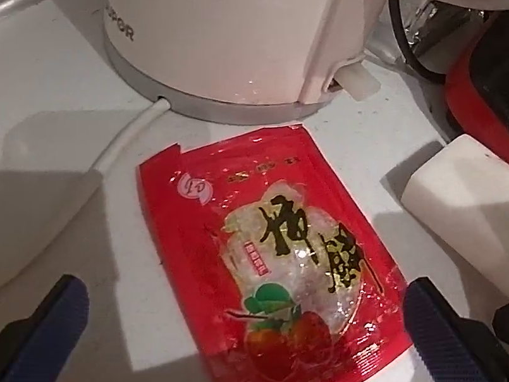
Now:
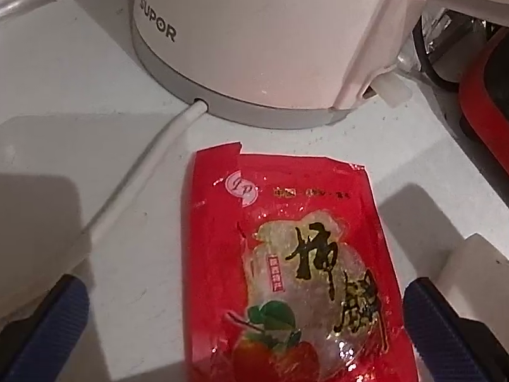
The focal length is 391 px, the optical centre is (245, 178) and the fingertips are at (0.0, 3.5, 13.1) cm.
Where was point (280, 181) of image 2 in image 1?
[230, 167]
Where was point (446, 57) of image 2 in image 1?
[436, 48]
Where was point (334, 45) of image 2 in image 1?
[289, 37]
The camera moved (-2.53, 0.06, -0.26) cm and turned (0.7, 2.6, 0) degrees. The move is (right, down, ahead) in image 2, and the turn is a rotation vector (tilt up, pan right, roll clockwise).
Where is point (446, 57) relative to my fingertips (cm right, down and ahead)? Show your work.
Same point in image 1: (436, 48)
Lens distortion: too large to triangulate
Depth by eye: about 26.7 cm
Right of the camera: about 15.8 cm
Down from the camera: about -9.5 cm
From the fingertips = (right, down, depth) - fingertips = (15.8, -9.5, 26.7) - (0.0, 3.5, 13.1) = (15.8, -13.0, 13.6) cm
Would the fingertips close on that exact spot? no
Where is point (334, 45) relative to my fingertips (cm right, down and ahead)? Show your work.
Same point in image 1: (289, 37)
Lens distortion: small
With the camera's turn undone = (289, 37) rotated by (-0.7, -2.6, 0) degrees = (271, 43)
Disparity in x = 271 - 334 = -63 px
Pixels from centre = 271 - 245 = 26 px
Depth = (focal length * move right - pixels from centre * move ahead) / disparity = (391 * (-2.53) - 26 * (-0.26)) / (-63) = (-989.23 - (-6.76)) / (-63) = -982.47 / (-63) = 15.6 cm
Right of the camera: about 3.8 cm
Down from the camera: about -5.6 cm
From the fingertips = (right, down, depth) - fingertips = (3.8, -5.6, 15.6) - (0.0, 3.5, 13.1) = (3.8, -9.1, 2.5) cm
Would the fingertips close on that exact spot? no
